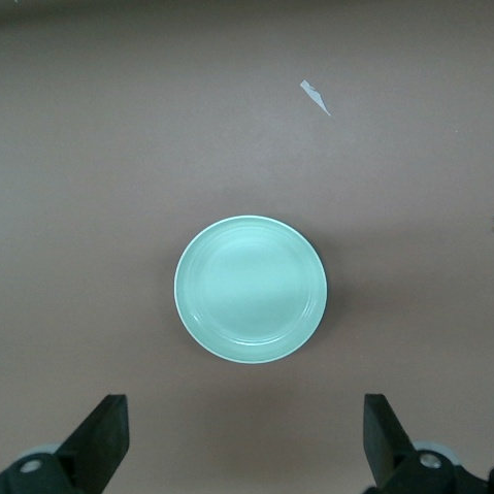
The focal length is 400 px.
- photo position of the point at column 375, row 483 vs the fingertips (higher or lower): lower
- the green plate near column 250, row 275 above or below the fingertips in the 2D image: above
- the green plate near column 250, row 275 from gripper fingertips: 0.371 m
